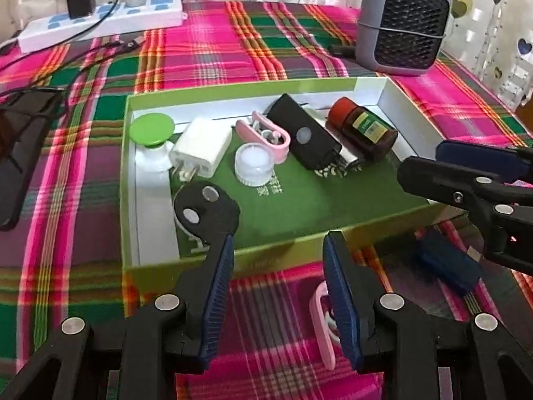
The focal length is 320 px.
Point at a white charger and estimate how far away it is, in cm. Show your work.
Position in the image: (205, 139)
Edge pixels: (181, 181), (214, 120)
Size in the image = √((214 - 181)² + (181 - 120)²) = 69 px
Real size ≈ 5.1 cm
Depth = focal length × real size / size in the image = 320 × 5.1 / 69 = 23.7 cm
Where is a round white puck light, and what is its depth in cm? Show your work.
Position in the image: (254, 160)
Edge pixels: (254, 142), (254, 187)
Size in the image = 187 - 142 = 45 px
Real size ≈ 3.1 cm
Depth = focal length × real size / size in the image = 320 × 3.1 / 45 = 22.0 cm
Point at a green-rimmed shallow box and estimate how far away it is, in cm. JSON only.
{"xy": [289, 217], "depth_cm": 20.7}
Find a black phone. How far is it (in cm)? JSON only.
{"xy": [3, 160], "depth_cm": 19.4}
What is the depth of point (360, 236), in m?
0.178
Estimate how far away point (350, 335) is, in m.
0.071
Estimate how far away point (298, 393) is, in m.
0.130
